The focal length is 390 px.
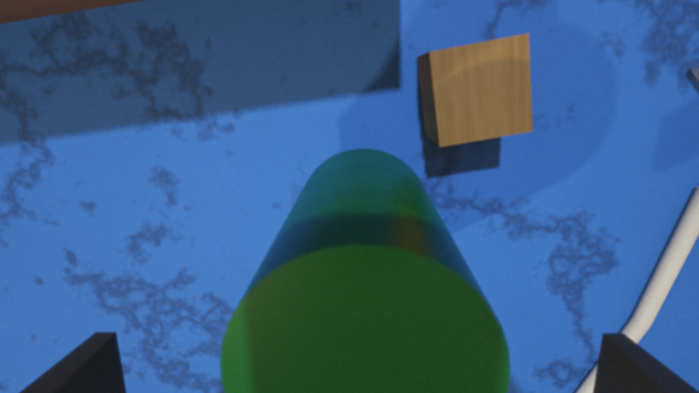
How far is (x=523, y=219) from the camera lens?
153 millimetres

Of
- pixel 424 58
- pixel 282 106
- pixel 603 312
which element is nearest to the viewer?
pixel 424 58

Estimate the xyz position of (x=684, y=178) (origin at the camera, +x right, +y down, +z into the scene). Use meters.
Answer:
(0.127, -0.007, 0.146)

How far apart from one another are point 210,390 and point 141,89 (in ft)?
0.454

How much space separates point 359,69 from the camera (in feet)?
0.456

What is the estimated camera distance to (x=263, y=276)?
0.064 m

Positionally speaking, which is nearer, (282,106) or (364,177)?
(364,177)

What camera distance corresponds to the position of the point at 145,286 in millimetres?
168

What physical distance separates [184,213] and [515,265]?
13.8cm

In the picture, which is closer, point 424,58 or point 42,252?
point 424,58

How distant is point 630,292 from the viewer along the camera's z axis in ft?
0.527

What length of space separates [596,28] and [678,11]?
2.7cm

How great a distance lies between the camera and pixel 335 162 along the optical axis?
0.132 meters

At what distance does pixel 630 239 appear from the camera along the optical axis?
0.505 ft

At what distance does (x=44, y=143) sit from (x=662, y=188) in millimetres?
240

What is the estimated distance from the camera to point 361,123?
14.4 cm

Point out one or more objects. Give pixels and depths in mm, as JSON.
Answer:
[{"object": "cylinder", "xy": [364, 296], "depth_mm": 64}, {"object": "cube", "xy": [477, 90], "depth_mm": 113}]

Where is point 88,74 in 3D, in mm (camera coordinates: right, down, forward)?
(-97, -45, 143)
